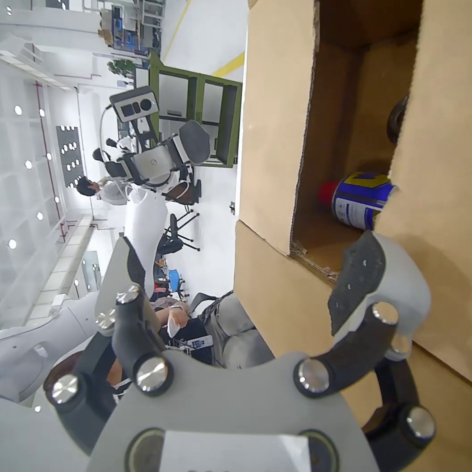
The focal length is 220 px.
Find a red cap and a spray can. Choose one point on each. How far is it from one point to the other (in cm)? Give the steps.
Red cap: pixel (326, 191), depth ~ 28.1 cm
Spray can: pixel (356, 199), depth ~ 22.5 cm
Difference in the image plane ~ 2.1 cm
Depth difference = 28.1 - 22.5 = 5.6 cm
Straight-line distance = sqrt(difference in the image plane**2 + depth difference**2) = sqrt(2.1**2 + 5.6**2) = 6.0 cm
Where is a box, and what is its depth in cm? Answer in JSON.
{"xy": [328, 68], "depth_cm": 25.8}
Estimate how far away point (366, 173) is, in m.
0.24
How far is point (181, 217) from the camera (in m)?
3.74
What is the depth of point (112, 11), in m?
3.77
